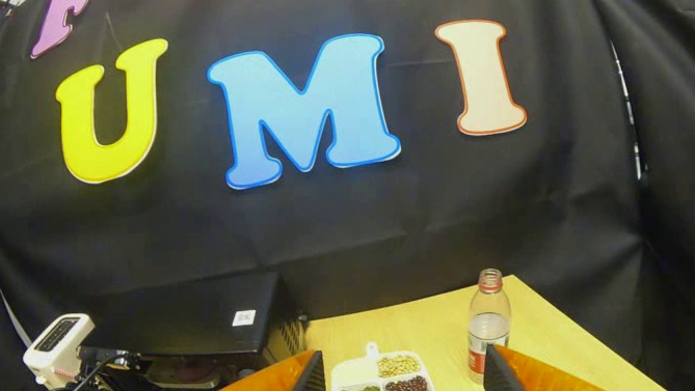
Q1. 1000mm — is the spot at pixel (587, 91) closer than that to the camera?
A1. Yes.

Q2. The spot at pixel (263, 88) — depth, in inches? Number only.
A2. 21.5

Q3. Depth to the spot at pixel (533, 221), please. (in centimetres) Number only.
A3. 63.2

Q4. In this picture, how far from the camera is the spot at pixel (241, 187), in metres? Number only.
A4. 0.583

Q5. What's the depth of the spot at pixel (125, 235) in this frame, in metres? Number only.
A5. 0.583

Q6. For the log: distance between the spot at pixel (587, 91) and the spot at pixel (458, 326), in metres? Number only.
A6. 0.629

